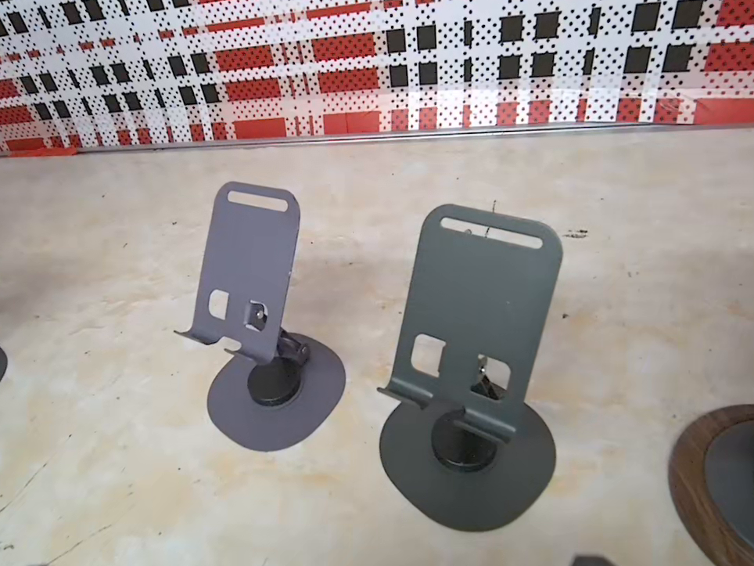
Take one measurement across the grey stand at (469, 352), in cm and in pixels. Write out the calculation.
True span ≈ 13.8 cm
Endpoints: (465, 530), (473, 210)
Span in pixels = √((473 − 465)² + (530 − 210)²) = 320 px
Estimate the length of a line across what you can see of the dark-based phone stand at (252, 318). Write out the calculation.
True span ≈ 13.8 cm
Endpoints: (217, 193), (289, 446)
Span in pixels = √((289 − 217)² + (446 − 193)²) = 263 px
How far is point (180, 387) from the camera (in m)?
0.342
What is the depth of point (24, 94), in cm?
69.1
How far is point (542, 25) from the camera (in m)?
0.484
